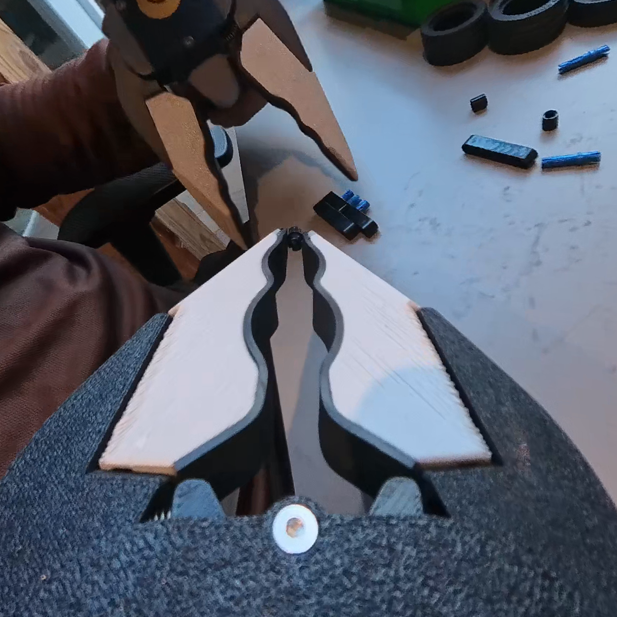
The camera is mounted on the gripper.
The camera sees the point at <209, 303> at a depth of 9.8 centimeters.
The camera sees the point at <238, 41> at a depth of 21.0 centimeters.
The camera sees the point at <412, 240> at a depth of 21.1 centimeters.
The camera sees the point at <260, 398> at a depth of 7.5 centimeters.
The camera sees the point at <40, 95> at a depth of 32.9 centimeters.
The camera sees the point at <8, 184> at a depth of 36.8 centimeters.
